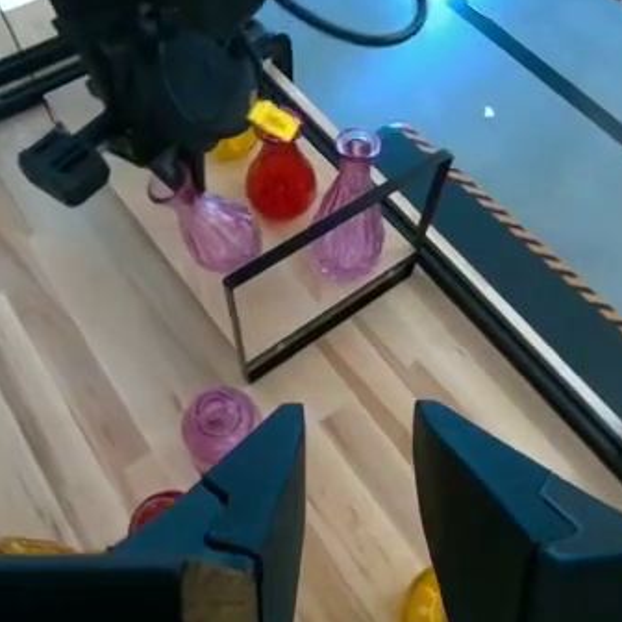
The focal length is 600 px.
Operator: Would you mind estimating how wide the red vase at pixel (282, 182) is (metres)?
Robot: The red vase at pixel (282, 182) has a width of 0.065 m.
Operator: In this picture, how far from the camera is the red vase at pixel (282, 182) (metres)?
Robot: The red vase at pixel (282, 182) appears at a camera distance of 0.551 m.
Operator: Range to the ribbed pink vase at pixel (221, 419) (metres)?
Robot: The distance between the camera and the ribbed pink vase at pixel (221, 419) comes out to 0.427 m.
